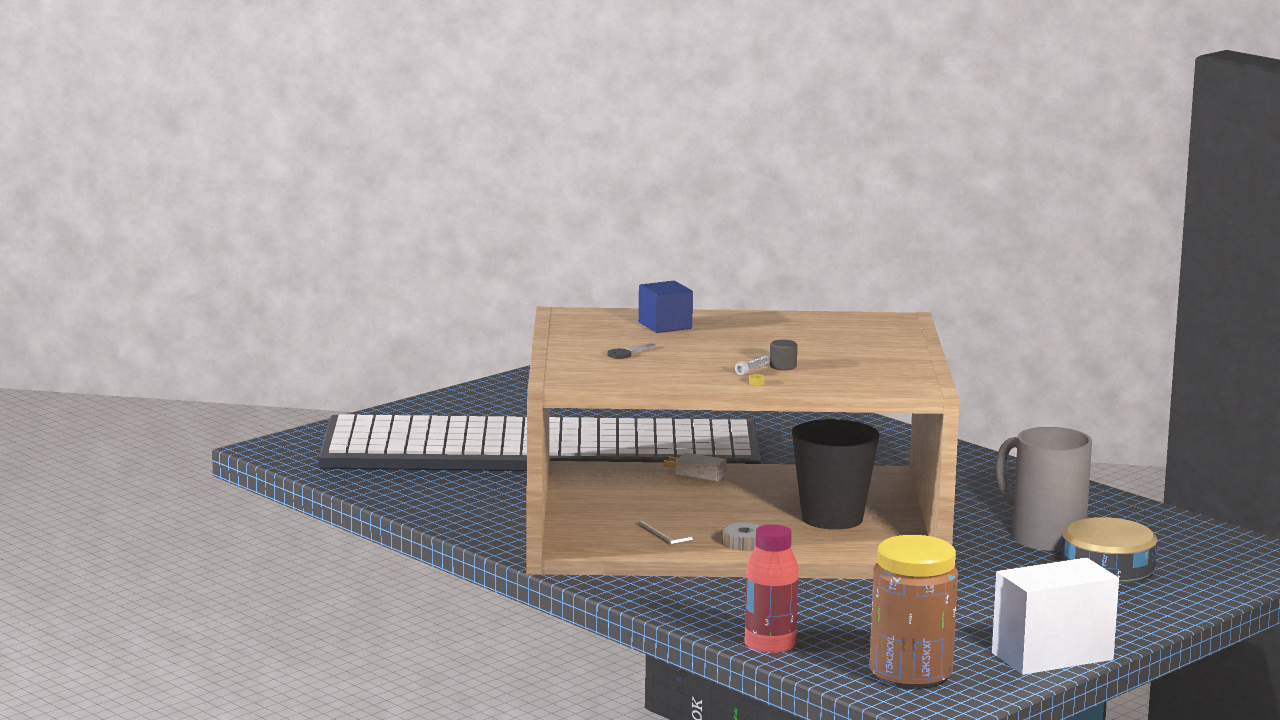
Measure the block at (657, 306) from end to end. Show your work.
Physical size ≈ 5.1 cm
Edges: (638, 306), (692, 306)
Apparent size = 692 - 638 = 54 px
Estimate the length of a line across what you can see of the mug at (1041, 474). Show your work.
Physical size ≈ 11.7 cm
Edges: (1037, 548), (1045, 427)
Apparent size = sqrt((1045 - 1037)^2 + (548 - 427)^2) = 121 px
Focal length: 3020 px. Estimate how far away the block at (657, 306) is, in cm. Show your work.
Distance = focal length * physical size / apparent size = 3020 * 5.1 / 54 = 285.2 cm
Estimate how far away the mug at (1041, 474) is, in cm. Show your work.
Distance = focal length * physical size / apparent size = 3020 * 11.7 / 121 = 292.0 cm
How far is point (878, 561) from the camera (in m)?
2.467
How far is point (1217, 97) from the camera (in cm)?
406.0
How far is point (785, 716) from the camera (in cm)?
419.9
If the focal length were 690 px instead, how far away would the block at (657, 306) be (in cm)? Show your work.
Distance = focal length * physical size / apparent size = 690 * 5.1 / 54 = 65.2 cm
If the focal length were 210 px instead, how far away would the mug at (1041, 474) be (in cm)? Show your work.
Distance = focal length * physical size / apparent size = 210 * 11.7 / 121 = 20.3 cm
